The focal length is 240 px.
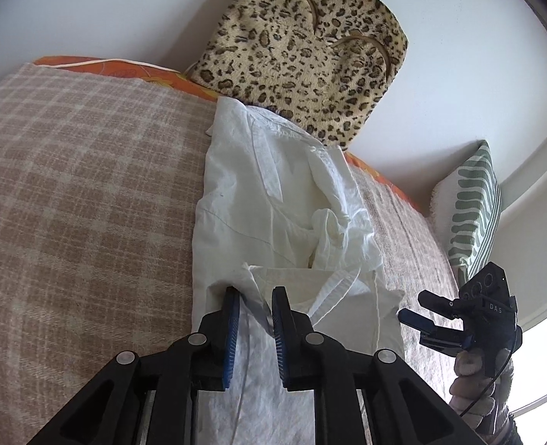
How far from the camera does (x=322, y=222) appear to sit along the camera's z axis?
8.75 inches

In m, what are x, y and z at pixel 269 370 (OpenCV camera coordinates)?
(-0.002, 0.106, 0.147)

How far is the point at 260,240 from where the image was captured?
194 mm

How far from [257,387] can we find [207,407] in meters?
0.040

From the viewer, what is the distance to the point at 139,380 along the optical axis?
55 millimetres

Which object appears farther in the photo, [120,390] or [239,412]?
[239,412]

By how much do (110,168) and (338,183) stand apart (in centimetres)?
26.9

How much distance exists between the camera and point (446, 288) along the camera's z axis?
49.8 centimetres

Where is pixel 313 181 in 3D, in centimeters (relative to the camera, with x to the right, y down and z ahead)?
(5.5, -5.6, 31.9)

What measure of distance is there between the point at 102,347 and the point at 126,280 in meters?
0.051

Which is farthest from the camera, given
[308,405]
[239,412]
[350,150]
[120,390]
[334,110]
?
[350,150]

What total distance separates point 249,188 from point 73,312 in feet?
0.588

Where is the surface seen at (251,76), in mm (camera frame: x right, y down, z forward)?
(-34, -254, 357)

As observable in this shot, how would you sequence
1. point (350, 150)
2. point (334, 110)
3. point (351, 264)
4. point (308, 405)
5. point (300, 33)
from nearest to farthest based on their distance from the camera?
point (308, 405) → point (351, 264) → point (300, 33) → point (334, 110) → point (350, 150)

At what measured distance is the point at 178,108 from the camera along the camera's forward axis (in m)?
0.274

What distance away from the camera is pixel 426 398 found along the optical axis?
0.045 m

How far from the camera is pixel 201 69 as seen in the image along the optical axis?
1.080ft

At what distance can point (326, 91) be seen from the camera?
0.405 m

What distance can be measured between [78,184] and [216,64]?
0.998 feet

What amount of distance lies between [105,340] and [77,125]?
0.217m

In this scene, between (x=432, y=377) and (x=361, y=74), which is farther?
(x=361, y=74)

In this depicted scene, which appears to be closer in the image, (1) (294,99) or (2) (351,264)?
(2) (351,264)

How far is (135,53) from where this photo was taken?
342 mm
